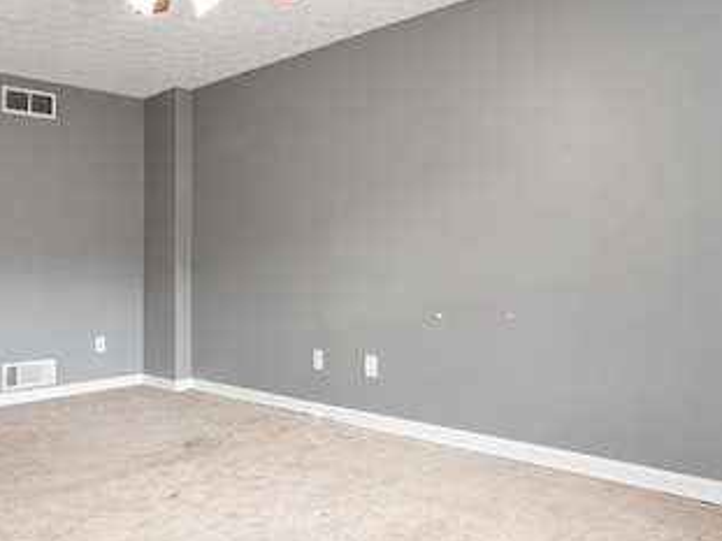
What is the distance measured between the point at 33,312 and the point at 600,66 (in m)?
4.05

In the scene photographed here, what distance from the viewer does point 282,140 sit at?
474cm

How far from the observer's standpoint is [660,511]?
9.70 ft

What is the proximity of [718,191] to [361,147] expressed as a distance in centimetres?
197

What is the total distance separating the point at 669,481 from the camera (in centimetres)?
319

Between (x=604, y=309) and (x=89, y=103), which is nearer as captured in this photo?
(x=604, y=309)

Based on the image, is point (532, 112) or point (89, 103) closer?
point (532, 112)

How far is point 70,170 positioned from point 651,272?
4060mm

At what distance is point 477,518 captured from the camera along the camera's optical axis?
9.13 ft

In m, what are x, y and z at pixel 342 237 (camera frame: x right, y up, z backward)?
(-0.15, 0.21, -4.42)

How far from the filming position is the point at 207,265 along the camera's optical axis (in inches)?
205

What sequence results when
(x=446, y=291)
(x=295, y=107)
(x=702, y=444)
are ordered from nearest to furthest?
(x=702, y=444) → (x=446, y=291) → (x=295, y=107)

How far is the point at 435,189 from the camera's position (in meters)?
3.99

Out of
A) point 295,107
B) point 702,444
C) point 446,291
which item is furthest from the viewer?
point 295,107

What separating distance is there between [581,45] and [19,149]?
3.80 metres

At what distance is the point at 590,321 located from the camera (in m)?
3.44

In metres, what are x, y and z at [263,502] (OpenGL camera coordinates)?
(-0.43, -1.01, -2.85)

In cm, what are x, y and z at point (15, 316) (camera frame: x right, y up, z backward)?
(-259, -35, -467)

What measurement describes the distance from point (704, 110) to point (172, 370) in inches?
153

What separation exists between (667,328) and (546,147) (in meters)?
1.04

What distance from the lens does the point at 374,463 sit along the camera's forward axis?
137 inches

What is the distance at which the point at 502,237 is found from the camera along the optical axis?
3724 millimetres
